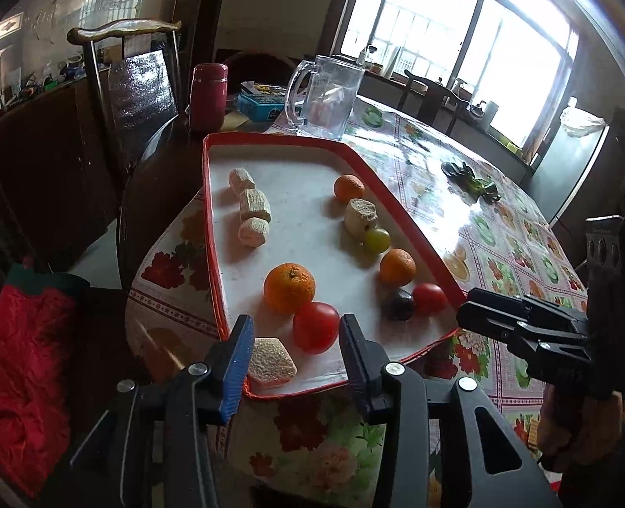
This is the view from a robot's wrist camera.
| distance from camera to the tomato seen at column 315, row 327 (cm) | 14.9 |
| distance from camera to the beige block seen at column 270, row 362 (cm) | 12.4 |
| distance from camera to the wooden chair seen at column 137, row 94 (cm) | 40.8 |
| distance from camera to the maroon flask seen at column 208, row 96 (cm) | 36.0 |
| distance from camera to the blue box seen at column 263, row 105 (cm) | 39.3 |
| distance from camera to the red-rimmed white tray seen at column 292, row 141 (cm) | 32.7 |
